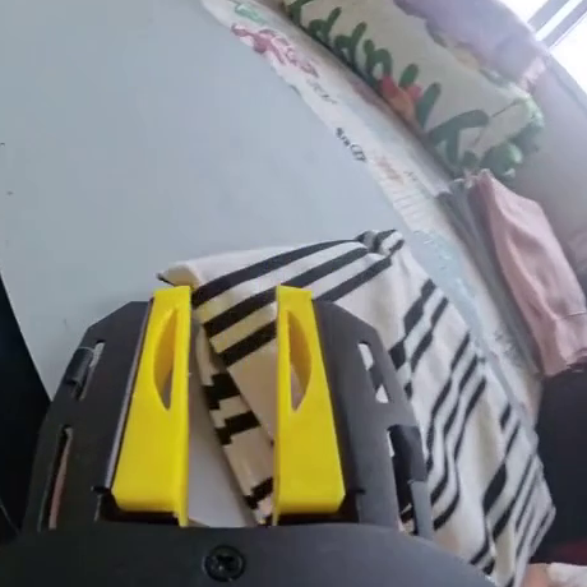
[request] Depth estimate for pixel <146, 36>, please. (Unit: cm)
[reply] 48.4 cm
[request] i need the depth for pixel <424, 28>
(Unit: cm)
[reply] 114.0 cm
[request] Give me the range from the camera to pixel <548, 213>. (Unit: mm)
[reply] 1617 mm
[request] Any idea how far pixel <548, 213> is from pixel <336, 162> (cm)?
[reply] 163.4 cm
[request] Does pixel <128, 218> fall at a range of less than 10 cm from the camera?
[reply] no
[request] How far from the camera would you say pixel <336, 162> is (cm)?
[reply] 60.4 cm
